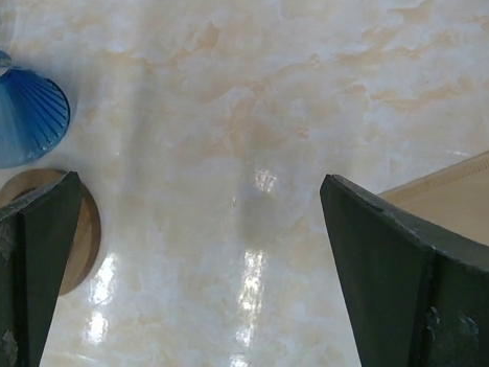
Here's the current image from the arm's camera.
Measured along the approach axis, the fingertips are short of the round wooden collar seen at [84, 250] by 4.3 cm.
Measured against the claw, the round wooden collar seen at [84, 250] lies left.
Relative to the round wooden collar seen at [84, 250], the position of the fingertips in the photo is higher.
